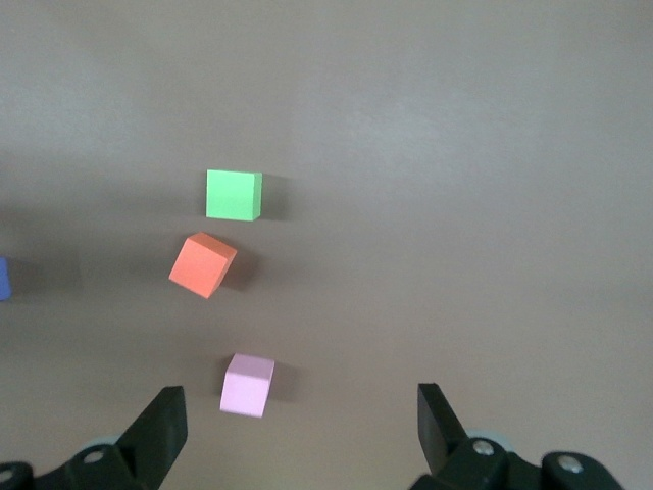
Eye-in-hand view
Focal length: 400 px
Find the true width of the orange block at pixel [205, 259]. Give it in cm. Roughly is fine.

6 centimetres

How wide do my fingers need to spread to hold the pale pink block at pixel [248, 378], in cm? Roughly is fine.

6 centimetres

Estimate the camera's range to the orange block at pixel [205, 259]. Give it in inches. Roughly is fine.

20 inches

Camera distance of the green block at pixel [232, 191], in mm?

493 millimetres

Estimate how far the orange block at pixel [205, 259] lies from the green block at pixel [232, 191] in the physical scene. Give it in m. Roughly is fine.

0.10 metres

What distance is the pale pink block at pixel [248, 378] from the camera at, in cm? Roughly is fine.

55 centimetres

